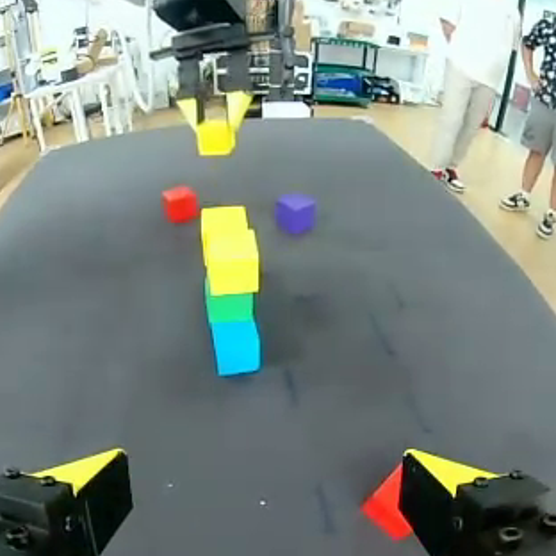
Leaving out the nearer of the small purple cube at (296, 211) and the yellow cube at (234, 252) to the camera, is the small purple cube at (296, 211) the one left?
yes

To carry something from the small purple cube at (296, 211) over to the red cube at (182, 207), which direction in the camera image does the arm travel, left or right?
left

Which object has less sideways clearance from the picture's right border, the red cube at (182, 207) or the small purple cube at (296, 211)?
the small purple cube

